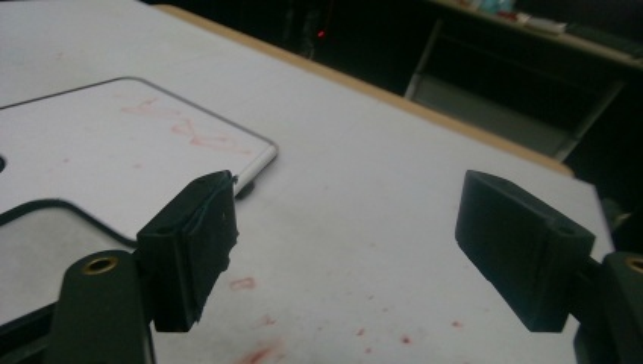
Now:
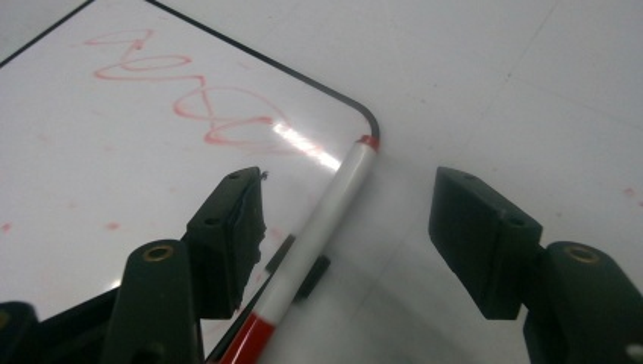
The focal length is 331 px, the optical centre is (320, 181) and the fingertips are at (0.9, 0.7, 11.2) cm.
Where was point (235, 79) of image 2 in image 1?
[207, 123]
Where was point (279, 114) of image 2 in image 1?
[231, 138]
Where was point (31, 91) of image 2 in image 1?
[77, 109]
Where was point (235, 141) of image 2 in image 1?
[208, 145]
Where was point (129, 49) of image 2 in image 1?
[142, 103]
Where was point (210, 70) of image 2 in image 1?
[192, 118]
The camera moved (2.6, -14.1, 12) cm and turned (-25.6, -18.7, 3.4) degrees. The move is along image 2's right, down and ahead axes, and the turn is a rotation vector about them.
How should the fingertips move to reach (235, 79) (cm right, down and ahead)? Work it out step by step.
Match in image 1: (207, 123)
Lens distortion: small
Corrected for the turn = (207, 123) rotated by (25.6, 18.7, -3.4) degrees = (302, -41)
Parallax in y = -41 - 79 = -120 px
Pixels from centre = -41 - 181 = -222 px
Depth = (focal length * move down - pixels from centre * move ahead) / parallax = (331 * (-14.1) - (-222) * 12) / (-120) = (-4667.1 - (-2664)) / (-120) = -2003.1 / (-120) = 16.7 cm
Right of the camera = (x - centre x) * depth / focal length = (235 - 320) * 16.7 / 331 = -4.3 cm
Down from the camera = (y - centre y) * depth / focal length = (79 - 181) * 16.7 / 331 = -5.1 cm
From the fingertips = (right, down, depth) - fingertips = (-4.3, -5.1, 16.7) - (0.9, 0.7, 11.2) = (-5.2, -5.8, 5.5) cm
Would the fingertips close on that exact spot? no
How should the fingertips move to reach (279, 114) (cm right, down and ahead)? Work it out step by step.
Match in image 1: (231, 138)
Lens distortion: small
Corrected for the turn = (231, 138) rotated by (25.6, 18.7, -3.4) degrees = (330, -27)
Parallax in y = -27 - 114 = -141 px
Pixels from centre = -27 - 181 = -208 px
Depth = (focal length * move down - pixels from centre * move ahead) / parallax = (331 * (-14.1) - (-208) * 12) / (-141) = (-4667.1 - (-2496)) / (-141) = -2171.1 / (-141) = 15.4 cm
Right of the camera = (x - centre x) * depth / focal length = (279 - 320) * 15.4 / 331 = -1.9 cm
Down from the camera = (y - centre y) * depth / focal length = (114 - 181) * 15.4 / 331 = -3.1 cm
From the fingertips = (right, down, depth) - fingertips = (-1.9, -3.1, 15.4) - (0.9, 0.7, 11.2) = (-2.8, -3.8, 4.2) cm
Would the fingertips close on that exact spot? no
